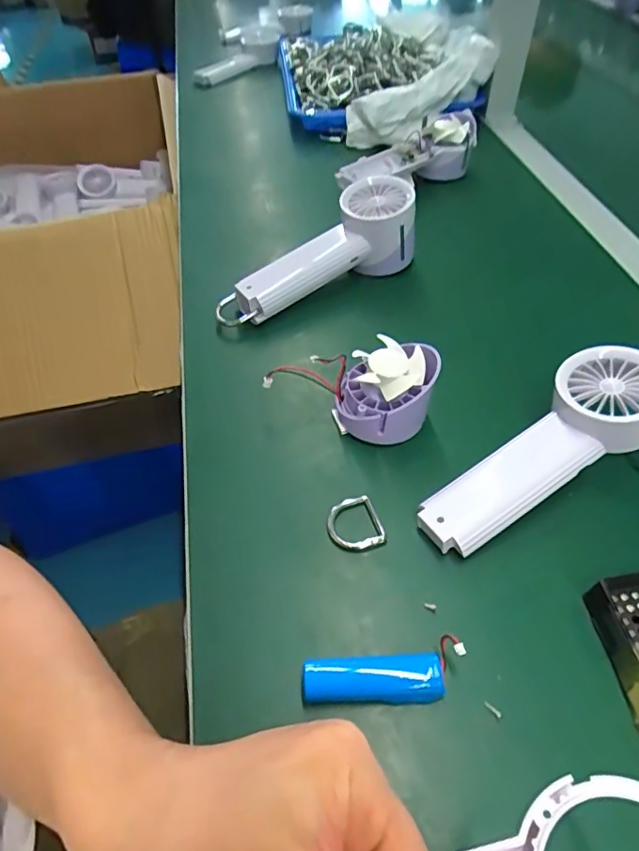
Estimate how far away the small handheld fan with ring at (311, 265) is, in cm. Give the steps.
Edge pixels: (217, 304), (415, 231)
Real size ≈ 17.8 cm
Size in pixels = √((415 − 217)² + (304 − 231)²) = 211 px
Focal length ≈ 530 px
Distance from the camera = focal length × real size ÷ size in pixels = 530 × 17.8 ÷ 211 = 44.7 cm
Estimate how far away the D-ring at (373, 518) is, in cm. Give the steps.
Edge pixels: (343, 500), (368, 550)
Real size ≈ 3.4 cm
Size in pixels = √((368 − 343)² + (550 − 500)²) = 56 px
Distance from the camera = focal length × real size ÷ size in pixels = 530 × 3.4 ÷ 56 = 32.2 cm
